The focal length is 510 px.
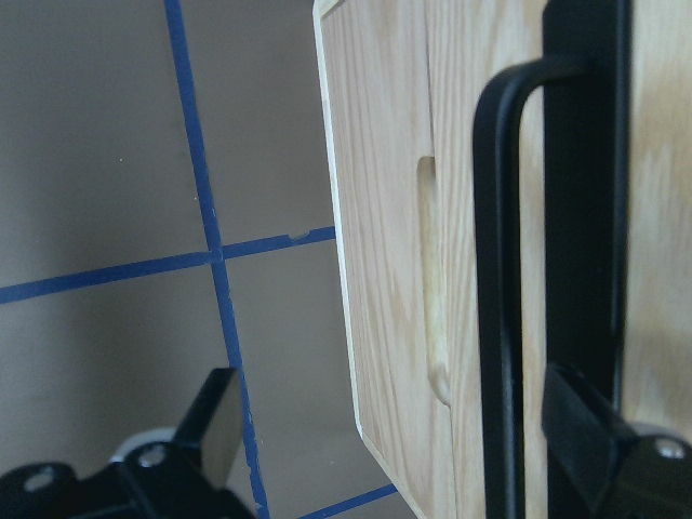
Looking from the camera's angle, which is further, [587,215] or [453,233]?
[453,233]

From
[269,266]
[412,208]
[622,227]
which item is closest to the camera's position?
[622,227]

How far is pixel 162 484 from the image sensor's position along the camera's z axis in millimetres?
90

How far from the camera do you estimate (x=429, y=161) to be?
9.32 inches

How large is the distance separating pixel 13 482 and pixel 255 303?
283 mm

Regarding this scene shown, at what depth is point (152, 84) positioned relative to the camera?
1.063ft

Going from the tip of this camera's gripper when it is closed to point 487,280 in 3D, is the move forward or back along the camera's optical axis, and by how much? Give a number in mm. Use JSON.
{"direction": "back", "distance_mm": 26}

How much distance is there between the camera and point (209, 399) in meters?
0.124

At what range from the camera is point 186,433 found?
11.0cm

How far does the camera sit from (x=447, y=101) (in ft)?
0.676

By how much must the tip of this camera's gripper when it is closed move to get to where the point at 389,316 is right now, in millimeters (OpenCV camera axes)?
(10, -3, 146)

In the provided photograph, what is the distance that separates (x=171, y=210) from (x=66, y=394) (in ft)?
0.469

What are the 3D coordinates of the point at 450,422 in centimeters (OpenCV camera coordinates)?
(4.8, 8.2, 25.2)

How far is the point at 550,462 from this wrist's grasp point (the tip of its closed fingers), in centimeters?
5.9

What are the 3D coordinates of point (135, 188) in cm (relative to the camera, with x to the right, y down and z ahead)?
(-14.4, -4.5, 33.2)

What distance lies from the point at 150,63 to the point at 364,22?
143mm

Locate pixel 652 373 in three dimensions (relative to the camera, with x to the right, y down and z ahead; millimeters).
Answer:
(79, 31, 133)

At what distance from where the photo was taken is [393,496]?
1.480 ft

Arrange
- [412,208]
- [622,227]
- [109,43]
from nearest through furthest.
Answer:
[622,227]
[412,208]
[109,43]

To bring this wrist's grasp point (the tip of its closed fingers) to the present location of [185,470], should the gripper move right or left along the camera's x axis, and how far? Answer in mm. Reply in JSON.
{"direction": "left", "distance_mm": 43}

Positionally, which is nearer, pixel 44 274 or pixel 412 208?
pixel 412 208

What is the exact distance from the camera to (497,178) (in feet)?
0.399

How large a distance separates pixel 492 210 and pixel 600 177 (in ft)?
0.103

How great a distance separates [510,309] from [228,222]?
0.864ft

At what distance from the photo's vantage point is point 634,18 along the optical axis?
0.120m

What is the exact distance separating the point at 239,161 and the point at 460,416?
22.2cm

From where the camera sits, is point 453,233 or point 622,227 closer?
point 622,227
